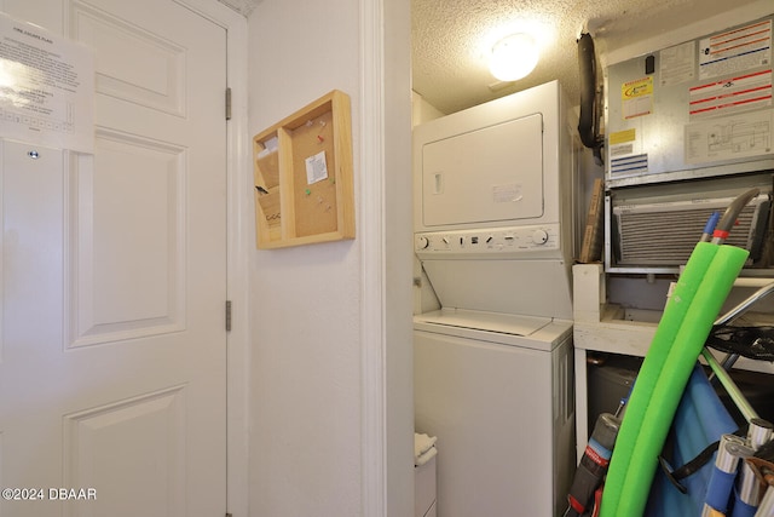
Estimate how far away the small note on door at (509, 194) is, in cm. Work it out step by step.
Edge pixels: (492, 194), (522, 192)
Actual size ≈ 16.4 cm
Size in the image = √((522 - 492)² + (194 - 192)²) = 30 px
Focal length ≈ 300 px
Distance from the camera = focal length · actual size / size in the image = 300 · 16.4 / 30 = 164.0 cm
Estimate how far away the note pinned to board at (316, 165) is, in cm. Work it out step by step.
Edge pixels: (314, 154), (318, 182)
Actual size ≈ 8.6 cm
Size in the image = √((318 - 314)² + (182 - 154)²) = 28 px
Distance from the camera = focal length · actual size / size in the image = 300 · 8.6 / 28 = 92.1 cm
